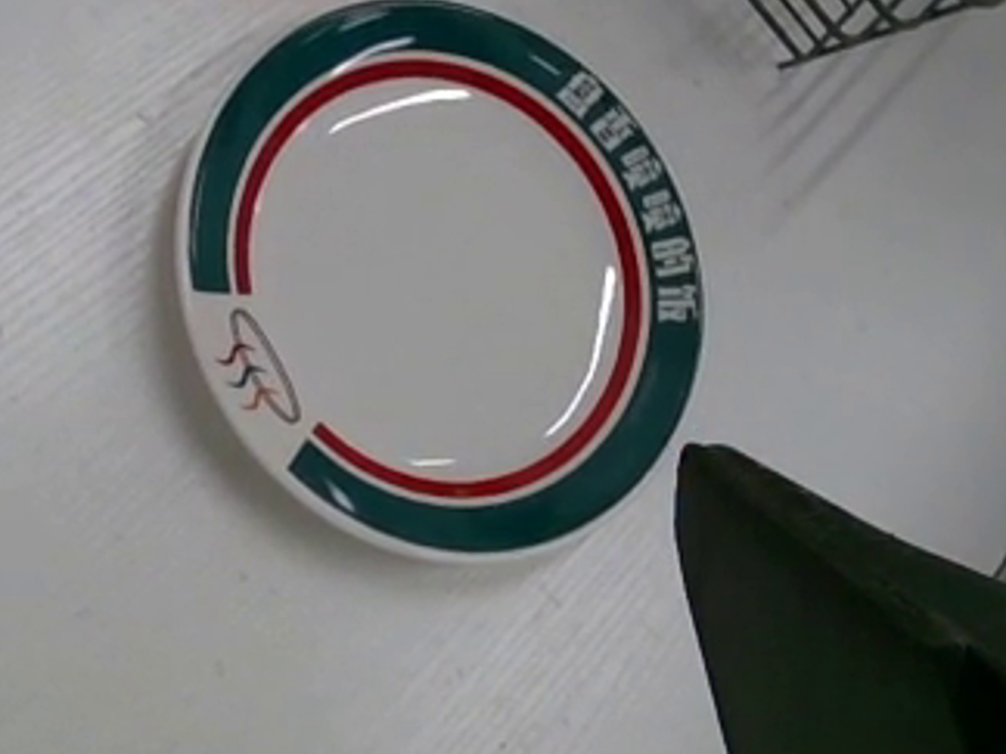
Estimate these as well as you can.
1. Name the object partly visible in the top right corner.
a dark wire rack or basket
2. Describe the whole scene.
A round plate with a green rim, a red inner ring and white Chinese characters lies empty on a pale, streaked surface. Part of a dark wire rack shows at the top right. A dark, angular shape, likely part of the gripper, fills the bottom right corner.
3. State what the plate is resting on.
a white tabletop
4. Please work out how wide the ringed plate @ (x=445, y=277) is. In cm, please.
about 19.4 cm
